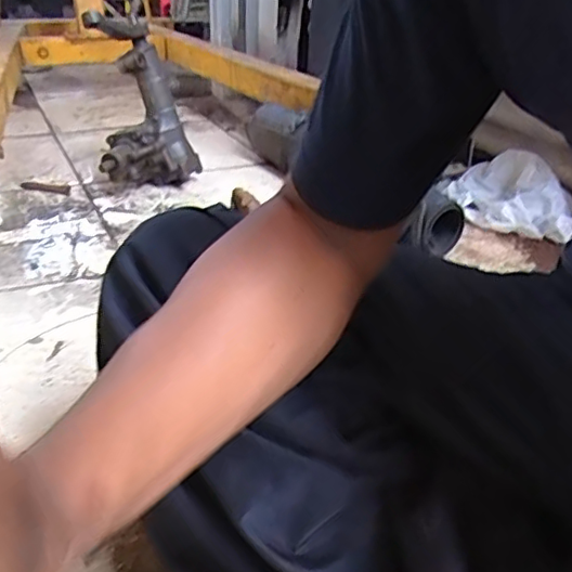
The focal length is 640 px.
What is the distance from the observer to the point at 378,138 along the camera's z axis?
333 millimetres

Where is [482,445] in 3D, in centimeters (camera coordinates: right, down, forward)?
(12.5, 10.2, 40.4)

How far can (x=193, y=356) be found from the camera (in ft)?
0.995

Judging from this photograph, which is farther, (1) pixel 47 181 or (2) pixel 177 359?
(1) pixel 47 181

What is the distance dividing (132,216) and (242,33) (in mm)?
852

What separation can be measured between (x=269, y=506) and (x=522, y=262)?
2.518 feet

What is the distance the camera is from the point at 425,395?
42.0 cm

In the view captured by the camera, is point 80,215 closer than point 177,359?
No

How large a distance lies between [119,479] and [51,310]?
63.2 centimetres

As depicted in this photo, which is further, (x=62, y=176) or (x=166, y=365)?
(x=62, y=176)

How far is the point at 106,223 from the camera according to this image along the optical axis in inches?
43.23

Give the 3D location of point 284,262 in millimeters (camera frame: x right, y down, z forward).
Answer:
(-1, -13, 359)

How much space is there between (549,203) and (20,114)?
1.320 m

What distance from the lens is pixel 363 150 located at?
0.338m

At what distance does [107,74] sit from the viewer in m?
2.285

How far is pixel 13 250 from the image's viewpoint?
98.2cm

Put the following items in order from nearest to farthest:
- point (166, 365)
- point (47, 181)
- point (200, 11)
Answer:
point (166, 365)
point (47, 181)
point (200, 11)

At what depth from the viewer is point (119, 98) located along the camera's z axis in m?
1.910

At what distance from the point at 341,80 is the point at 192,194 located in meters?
0.910

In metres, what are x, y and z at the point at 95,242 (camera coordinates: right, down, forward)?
(-0.306, -0.071, 1.023)

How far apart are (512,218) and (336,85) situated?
805mm

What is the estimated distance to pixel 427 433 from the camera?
410 millimetres

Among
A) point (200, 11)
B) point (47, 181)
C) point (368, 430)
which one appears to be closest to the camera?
point (368, 430)
